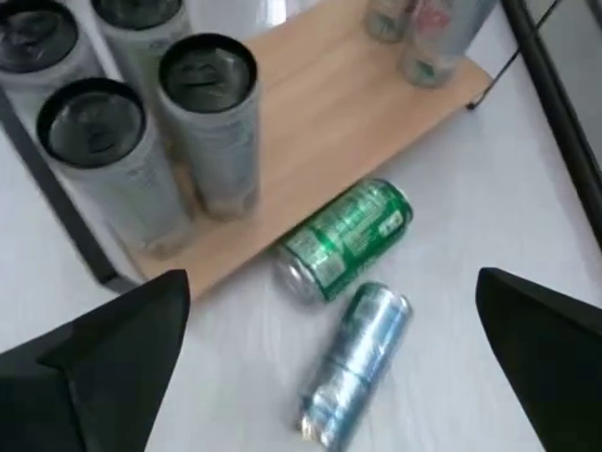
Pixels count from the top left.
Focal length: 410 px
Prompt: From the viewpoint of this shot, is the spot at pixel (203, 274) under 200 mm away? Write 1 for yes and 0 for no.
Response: 0

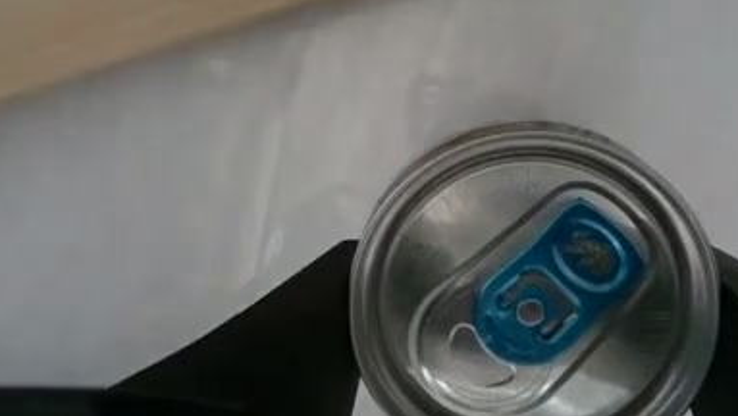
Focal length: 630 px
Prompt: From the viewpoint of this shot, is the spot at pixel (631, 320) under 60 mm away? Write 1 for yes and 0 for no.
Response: 0

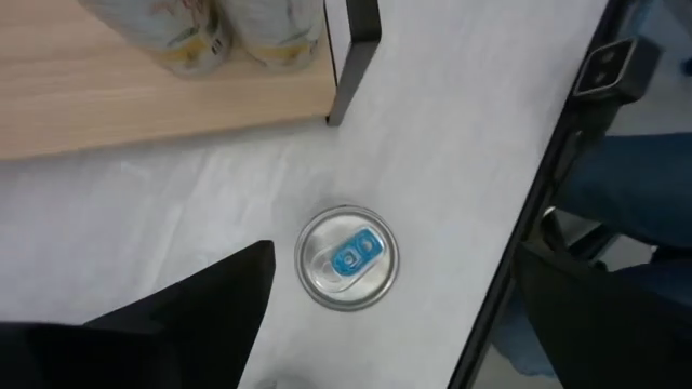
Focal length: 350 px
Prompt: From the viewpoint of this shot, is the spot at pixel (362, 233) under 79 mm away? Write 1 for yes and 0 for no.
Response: 0

